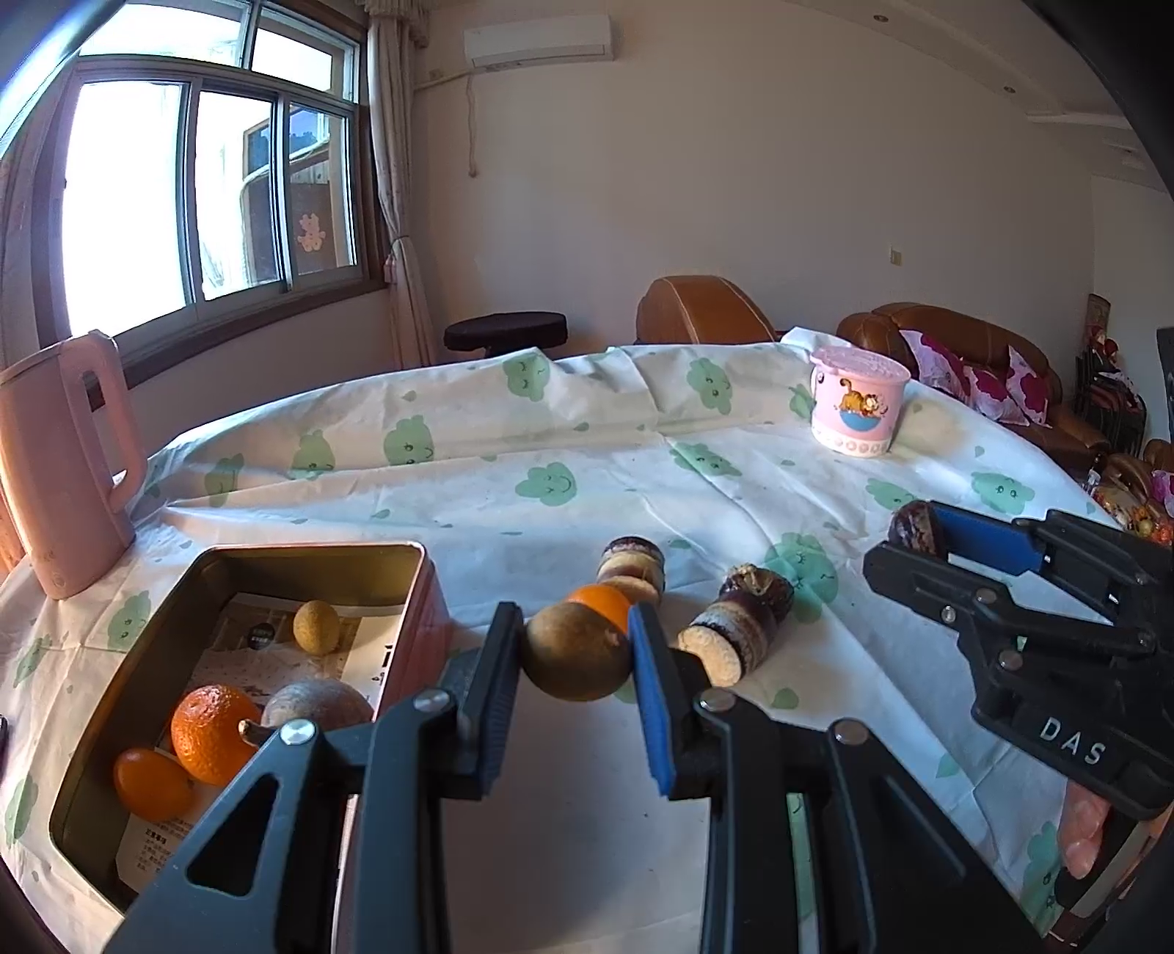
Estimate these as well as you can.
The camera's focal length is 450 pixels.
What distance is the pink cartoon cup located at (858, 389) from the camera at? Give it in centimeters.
32.3 centimetres
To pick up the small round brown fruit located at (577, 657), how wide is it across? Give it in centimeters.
2.7 centimetres
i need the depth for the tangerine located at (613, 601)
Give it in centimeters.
18.1 centimetres
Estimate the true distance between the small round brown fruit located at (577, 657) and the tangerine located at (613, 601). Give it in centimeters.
8.2 centimetres
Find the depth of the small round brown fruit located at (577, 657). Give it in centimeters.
10.0 centimetres
